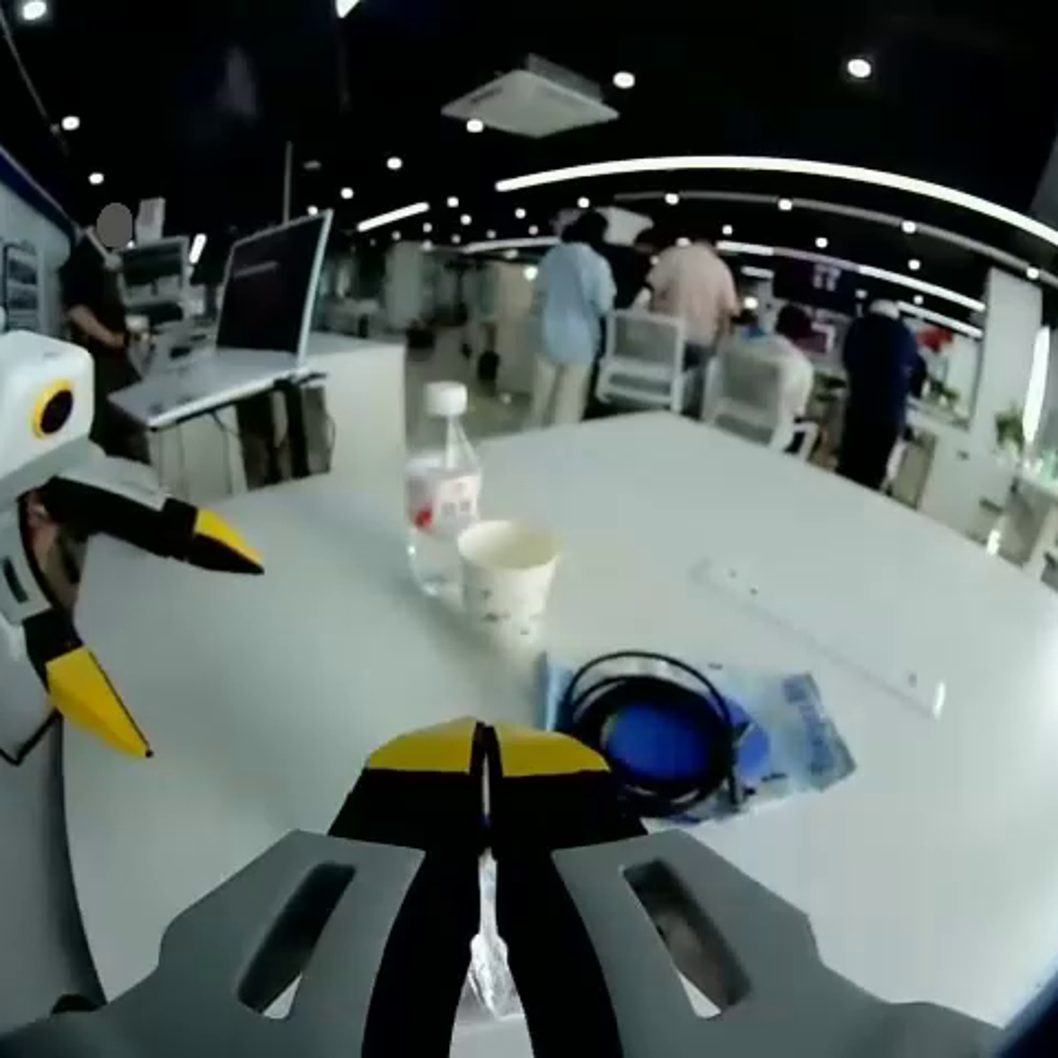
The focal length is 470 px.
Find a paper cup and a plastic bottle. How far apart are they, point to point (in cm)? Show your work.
Paper cup: pixel (523, 552), depth ~ 34.1 cm
Plastic bottle: pixel (444, 468), depth ~ 34.3 cm
Gap across the image ~ 8.5 cm
Depth gap = 34.3 - 34.1 = 0.2 cm
Straight-line distance = sqrt(gap across the image**2 + depth gap**2) = sqrt(8.5**2 + 0.2**2) = 8.5 cm
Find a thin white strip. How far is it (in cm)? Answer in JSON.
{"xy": [743, 164], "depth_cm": 260.8}
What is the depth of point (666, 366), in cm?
234.9
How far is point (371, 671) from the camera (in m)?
0.312
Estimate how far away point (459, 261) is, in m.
4.672
